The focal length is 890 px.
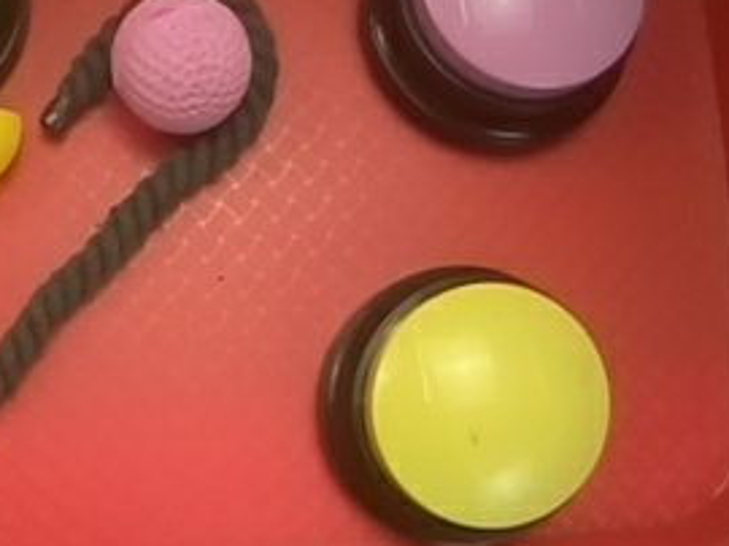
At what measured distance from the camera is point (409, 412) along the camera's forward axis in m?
0.274

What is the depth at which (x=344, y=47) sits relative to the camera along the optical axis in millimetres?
326

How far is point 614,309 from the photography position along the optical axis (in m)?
0.333

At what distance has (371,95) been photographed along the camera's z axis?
0.324m

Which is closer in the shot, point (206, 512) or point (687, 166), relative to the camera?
point (206, 512)

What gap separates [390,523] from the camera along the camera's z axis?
29.3 cm

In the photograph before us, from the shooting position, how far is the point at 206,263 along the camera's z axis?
0.981 ft

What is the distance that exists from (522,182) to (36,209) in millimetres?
166

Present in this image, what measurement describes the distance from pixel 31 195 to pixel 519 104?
158 millimetres

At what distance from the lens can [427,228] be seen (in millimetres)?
321

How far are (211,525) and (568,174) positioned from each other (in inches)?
6.77

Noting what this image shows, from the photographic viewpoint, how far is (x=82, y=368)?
0.281 m

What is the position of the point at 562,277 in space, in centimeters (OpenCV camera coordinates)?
(6.7, 0.2, 33.0)

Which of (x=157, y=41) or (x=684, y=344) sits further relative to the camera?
(x=684, y=344)

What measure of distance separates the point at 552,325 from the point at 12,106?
18.6cm

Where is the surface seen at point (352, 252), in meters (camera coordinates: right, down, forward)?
(-0.003, -0.007, 0.312)

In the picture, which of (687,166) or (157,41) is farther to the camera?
(687,166)

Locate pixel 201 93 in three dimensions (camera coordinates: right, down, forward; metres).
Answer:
(-0.047, -0.054, 0.271)

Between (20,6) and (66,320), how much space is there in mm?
103

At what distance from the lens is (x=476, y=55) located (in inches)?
11.65
